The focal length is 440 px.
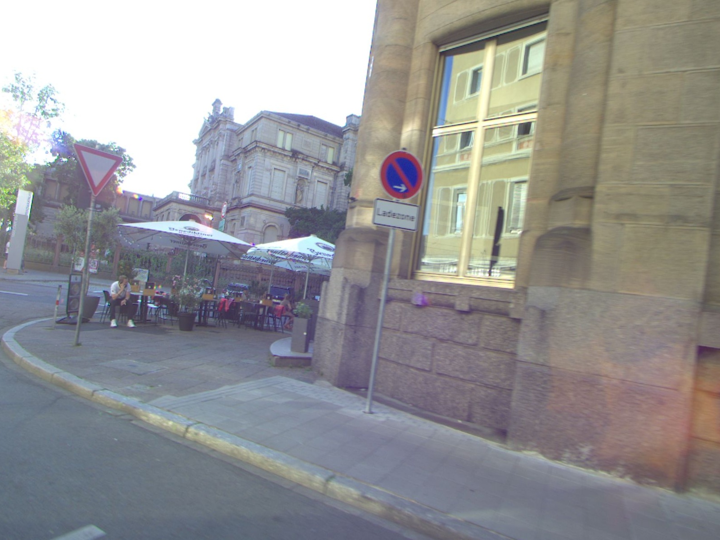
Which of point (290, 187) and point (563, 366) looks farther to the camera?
point (290, 187)

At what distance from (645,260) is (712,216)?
676mm

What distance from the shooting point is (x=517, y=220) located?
14.3m

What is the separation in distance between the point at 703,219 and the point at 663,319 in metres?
0.99

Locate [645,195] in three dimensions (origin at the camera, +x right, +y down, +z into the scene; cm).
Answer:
(292, -73, 475)

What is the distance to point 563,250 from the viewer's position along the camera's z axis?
16.3 ft

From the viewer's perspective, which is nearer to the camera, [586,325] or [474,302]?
[586,325]

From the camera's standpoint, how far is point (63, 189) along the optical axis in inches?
2670

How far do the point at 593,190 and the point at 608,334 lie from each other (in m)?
1.50

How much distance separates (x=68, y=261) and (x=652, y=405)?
107 feet

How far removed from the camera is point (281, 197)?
138ft

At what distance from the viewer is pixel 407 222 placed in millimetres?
5571

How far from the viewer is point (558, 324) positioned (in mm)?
4903

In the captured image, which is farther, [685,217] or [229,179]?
[229,179]

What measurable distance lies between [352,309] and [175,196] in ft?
139

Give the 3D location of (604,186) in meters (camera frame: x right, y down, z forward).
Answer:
(2.58, -0.84, 4.89)

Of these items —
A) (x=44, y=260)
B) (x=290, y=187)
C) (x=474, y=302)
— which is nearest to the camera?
(x=474, y=302)

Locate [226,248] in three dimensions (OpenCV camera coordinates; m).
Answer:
(-4.76, -0.72, 15.52)

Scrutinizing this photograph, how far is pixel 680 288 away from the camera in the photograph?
178 inches

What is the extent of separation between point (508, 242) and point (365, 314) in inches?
344

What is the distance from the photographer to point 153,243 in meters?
14.9

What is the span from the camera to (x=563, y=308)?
4.91m

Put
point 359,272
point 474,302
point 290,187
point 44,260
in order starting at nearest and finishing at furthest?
1. point 474,302
2. point 359,272
3. point 44,260
4. point 290,187
